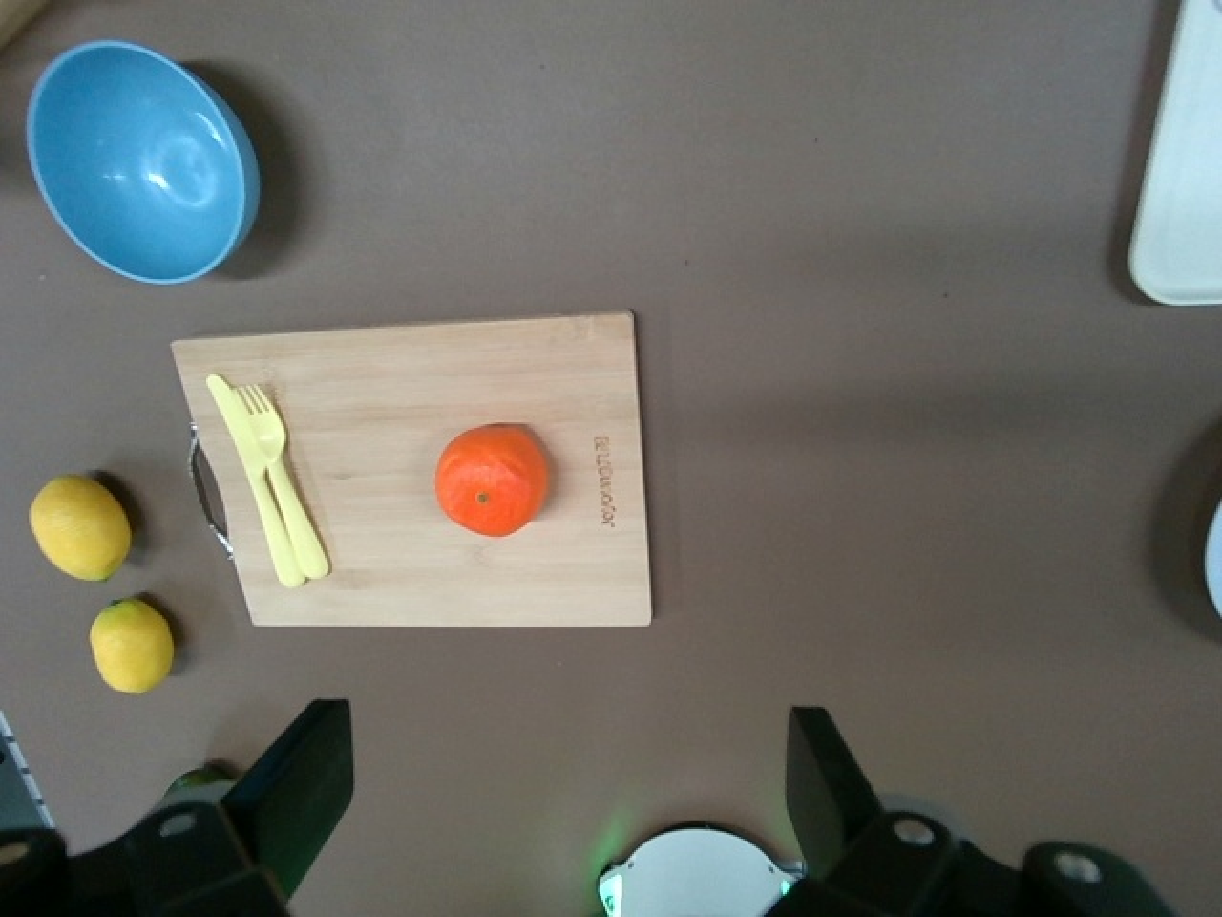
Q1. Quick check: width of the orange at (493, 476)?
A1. I'd put it at 7.4 cm.

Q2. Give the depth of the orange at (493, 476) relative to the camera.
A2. I'd estimate 47.4 cm.

